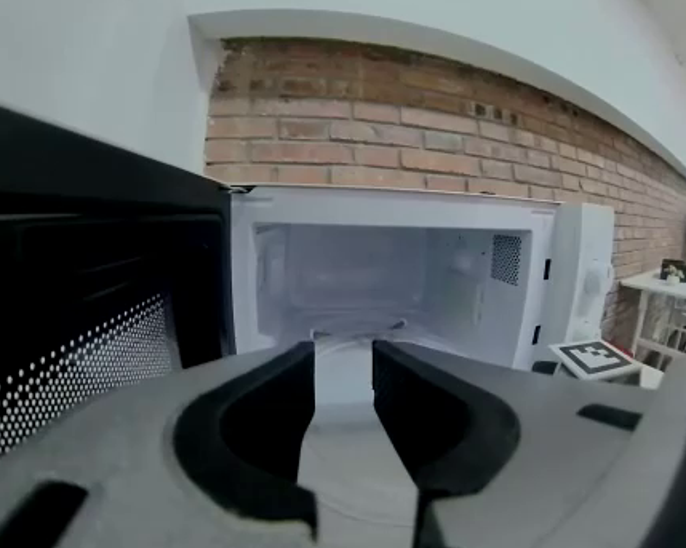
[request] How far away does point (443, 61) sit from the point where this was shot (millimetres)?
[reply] Point (443, 61) sits about 482 millimetres away.
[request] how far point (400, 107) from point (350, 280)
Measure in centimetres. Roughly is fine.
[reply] Estimated: 45 centimetres.
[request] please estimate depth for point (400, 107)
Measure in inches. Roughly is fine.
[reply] Maybe 20 inches.
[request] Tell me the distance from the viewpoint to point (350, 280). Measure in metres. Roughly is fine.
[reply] The depth is 0.49 metres.
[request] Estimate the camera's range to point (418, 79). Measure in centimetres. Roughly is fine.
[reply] It's roughly 49 centimetres from the lens.
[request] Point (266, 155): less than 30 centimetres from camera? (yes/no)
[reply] no
